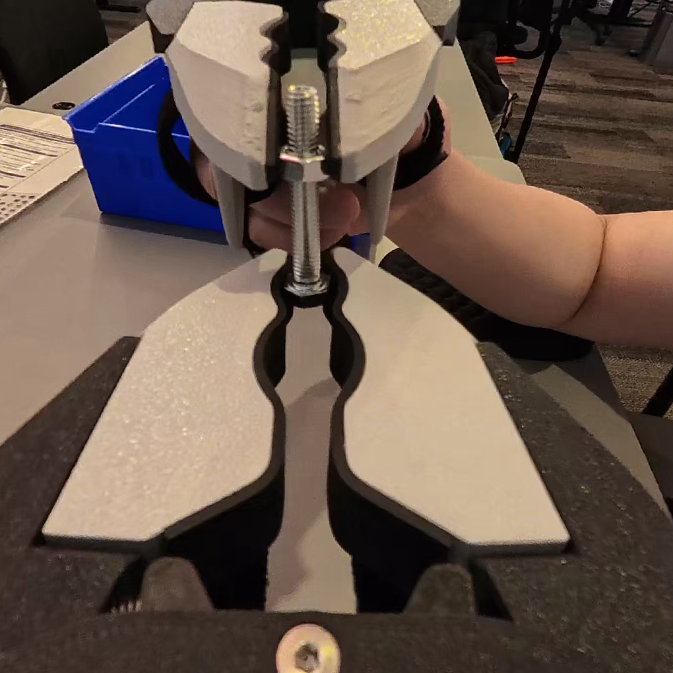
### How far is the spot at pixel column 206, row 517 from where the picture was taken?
0.068 m

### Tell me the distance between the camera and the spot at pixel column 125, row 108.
0.541 m

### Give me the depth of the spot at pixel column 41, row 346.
0.393 m

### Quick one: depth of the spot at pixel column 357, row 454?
0.076 m

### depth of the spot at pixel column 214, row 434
0.078 m

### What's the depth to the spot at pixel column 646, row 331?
0.363 m

